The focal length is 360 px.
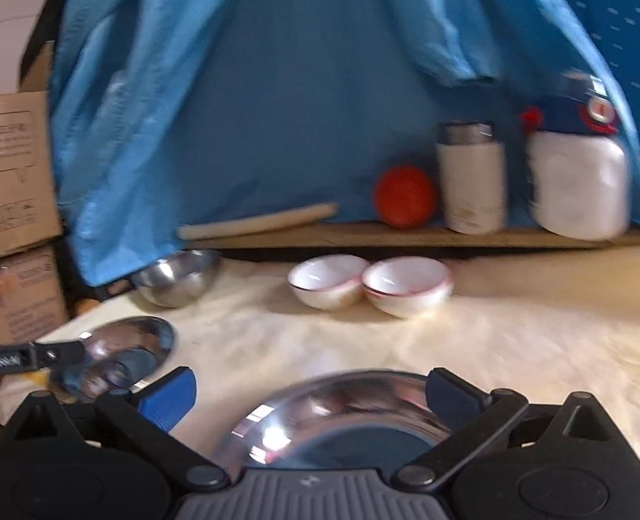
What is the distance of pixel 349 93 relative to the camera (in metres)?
0.399

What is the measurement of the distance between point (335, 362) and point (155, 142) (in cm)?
34.9

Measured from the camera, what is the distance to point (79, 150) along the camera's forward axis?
376mm

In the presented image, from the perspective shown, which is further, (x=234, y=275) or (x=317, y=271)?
(x=234, y=275)

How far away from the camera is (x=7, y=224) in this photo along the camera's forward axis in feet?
0.964

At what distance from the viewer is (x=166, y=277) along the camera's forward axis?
1.611 feet

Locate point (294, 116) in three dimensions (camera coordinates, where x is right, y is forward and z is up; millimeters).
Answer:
(-32, 445, 188)

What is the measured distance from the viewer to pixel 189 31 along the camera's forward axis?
33.4 cm

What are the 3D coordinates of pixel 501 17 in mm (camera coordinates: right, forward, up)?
(201, 293, 272)

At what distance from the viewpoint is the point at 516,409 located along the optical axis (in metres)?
0.074

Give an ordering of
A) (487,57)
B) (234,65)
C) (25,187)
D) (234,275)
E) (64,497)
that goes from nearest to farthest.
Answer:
(64,497)
(487,57)
(25,187)
(234,65)
(234,275)

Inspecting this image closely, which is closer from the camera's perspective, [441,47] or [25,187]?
[441,47]

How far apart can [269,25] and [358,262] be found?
13.60 inches

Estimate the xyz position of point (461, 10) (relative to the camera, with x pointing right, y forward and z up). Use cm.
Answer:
(14.5, 28.1, 25.6)

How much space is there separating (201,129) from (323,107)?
0.180 metres

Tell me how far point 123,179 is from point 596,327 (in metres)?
0.544

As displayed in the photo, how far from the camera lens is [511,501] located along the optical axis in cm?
4.2

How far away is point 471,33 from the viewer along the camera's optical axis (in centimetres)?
28.0

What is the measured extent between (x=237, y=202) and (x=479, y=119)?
34.6 cm

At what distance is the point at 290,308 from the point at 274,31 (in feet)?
1.205

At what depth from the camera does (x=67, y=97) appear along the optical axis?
33.4 cm

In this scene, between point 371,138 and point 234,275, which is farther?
point 234,275

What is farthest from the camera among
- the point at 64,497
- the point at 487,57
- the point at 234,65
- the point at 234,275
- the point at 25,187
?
the point at 234,275
